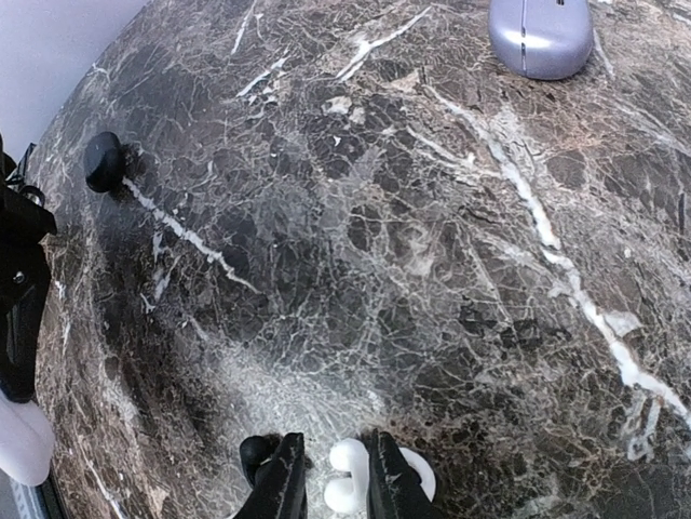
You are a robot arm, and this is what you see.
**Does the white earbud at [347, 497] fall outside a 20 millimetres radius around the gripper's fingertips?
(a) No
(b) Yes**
b

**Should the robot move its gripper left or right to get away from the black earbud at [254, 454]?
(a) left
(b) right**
b

